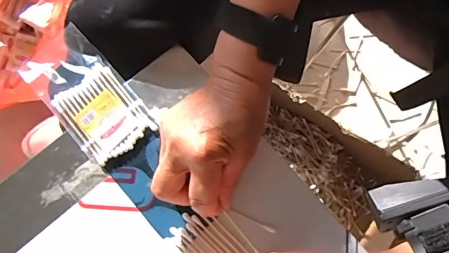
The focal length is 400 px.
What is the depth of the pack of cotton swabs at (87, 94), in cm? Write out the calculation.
Endpoints: (44, 44), (132, 149)
Real size ~ 12.2 cm
Apparent size = sqrt((132 - 44)**2 + (149 - 44)**2) = 137 px
Distance = focal length * real size / apparent size = 400 * 12.2 / 137 = 35.6 cm
